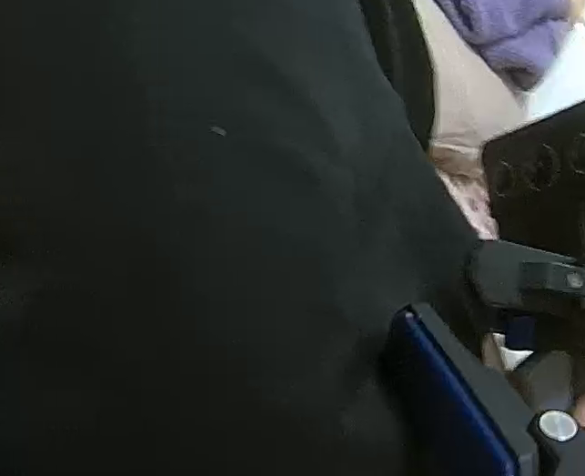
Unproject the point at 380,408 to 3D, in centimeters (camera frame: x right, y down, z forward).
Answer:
(2.0, 3.6, 11.4)

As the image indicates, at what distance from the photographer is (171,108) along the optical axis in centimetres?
11.0

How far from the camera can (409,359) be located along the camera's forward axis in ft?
0.379

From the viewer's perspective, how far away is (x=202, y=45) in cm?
11.5

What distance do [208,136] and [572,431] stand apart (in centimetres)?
8.9

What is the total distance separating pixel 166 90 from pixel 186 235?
0.031 m

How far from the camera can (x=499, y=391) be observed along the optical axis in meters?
0.095

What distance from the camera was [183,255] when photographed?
0.105 m

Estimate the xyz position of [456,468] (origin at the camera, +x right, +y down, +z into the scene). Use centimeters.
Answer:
(3.2, 4.3, 9.4)

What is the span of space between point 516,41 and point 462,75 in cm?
13.5

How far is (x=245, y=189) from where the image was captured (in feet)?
0.366

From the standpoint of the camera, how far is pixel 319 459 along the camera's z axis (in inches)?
4.07

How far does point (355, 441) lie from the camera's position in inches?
4.22

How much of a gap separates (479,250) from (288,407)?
0.102 m

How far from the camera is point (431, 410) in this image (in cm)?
10.6

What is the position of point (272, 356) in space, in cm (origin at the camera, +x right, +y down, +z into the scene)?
(-0.3, 2.3, 10.5)
